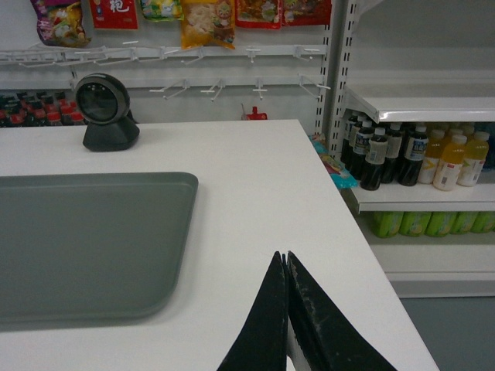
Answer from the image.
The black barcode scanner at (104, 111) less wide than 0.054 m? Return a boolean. false
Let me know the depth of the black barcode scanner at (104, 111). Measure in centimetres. 57.5 cm
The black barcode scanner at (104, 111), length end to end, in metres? 0.139 m
